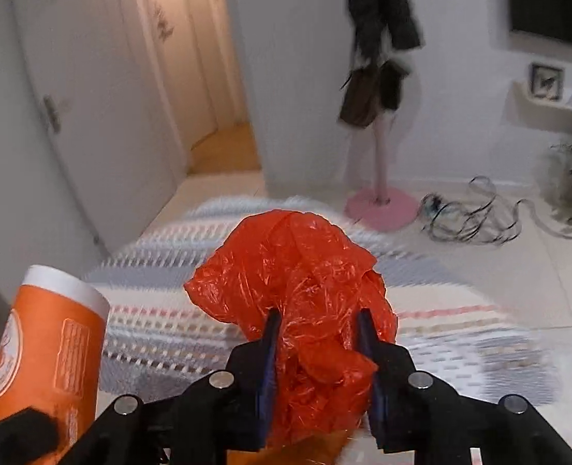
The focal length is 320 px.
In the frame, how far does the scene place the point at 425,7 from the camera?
1082 mm

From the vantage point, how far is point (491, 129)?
1327 mm

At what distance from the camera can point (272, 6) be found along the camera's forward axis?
1.293 m

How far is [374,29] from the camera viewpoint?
88.2 cm

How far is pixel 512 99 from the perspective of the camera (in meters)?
1.186

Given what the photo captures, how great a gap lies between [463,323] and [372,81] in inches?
44.86

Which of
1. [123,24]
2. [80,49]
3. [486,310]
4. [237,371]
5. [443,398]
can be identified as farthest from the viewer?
[123,24]

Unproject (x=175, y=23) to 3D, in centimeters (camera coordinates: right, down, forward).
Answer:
(-108.4, -194.4, 238.8)

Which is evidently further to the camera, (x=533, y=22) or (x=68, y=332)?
(x=533, y=22)

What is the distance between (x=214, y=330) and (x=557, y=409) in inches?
11.44

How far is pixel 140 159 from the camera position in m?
1.946

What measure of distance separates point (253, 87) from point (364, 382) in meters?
1.756

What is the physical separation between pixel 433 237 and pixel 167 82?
2.136m

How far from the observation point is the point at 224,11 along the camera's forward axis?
2569 mm

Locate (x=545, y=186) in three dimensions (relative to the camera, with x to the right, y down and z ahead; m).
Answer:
(1.473, -0.284, 1.374)

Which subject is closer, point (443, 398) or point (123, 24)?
point (443, 398)

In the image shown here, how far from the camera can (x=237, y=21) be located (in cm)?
138.8
